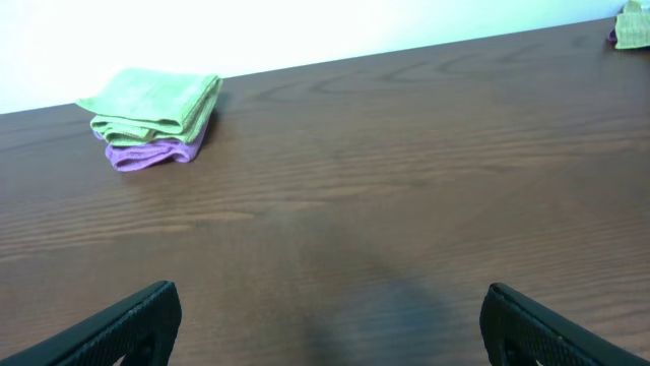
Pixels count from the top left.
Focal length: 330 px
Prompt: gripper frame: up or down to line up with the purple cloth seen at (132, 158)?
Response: Down.

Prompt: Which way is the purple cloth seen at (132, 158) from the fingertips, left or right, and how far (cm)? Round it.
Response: 24cm left.

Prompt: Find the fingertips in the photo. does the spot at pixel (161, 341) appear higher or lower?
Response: Lower.

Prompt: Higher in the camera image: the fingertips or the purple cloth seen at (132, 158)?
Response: The purple cloth seen at (132, 158).

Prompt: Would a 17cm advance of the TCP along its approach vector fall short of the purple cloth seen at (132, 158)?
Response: Yes.

